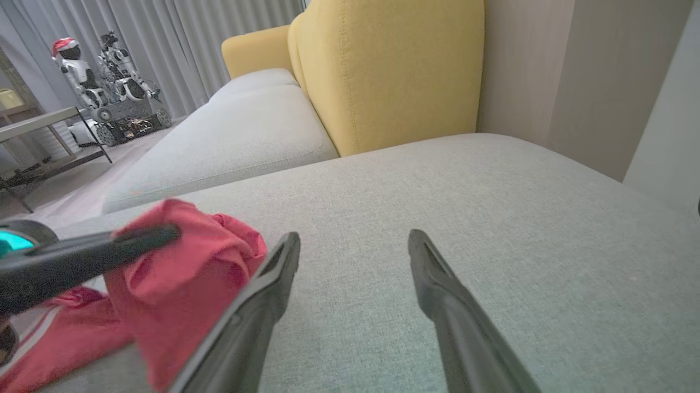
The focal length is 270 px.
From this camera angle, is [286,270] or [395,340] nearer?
[286,270]

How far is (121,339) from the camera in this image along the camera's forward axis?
7.76 inches

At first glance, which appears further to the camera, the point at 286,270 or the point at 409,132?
the point at 409,132

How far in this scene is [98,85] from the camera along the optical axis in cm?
276.0

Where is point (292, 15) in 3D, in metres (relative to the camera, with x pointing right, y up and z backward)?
(-0.666, 2.350, -3.045)

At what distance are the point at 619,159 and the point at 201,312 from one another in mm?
740

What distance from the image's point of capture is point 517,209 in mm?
268

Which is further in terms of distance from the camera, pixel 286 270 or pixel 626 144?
pixel 626 144

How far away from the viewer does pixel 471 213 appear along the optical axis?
10.64 inches

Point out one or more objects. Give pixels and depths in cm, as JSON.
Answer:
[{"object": "yellow backrest", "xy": [383, 71], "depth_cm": 49.4}, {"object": "garment", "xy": [180, 273], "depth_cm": 15.6}]

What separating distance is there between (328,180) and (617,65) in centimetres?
50.2

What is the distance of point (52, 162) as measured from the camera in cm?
247.6

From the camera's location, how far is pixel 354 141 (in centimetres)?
58.6

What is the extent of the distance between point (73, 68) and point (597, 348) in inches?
163.02

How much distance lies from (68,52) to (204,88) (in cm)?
127.9

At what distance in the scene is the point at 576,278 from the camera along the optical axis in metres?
0.195

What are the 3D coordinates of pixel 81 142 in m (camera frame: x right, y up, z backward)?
(-2.891, 0.825, -2.770)

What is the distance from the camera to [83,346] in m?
0.193
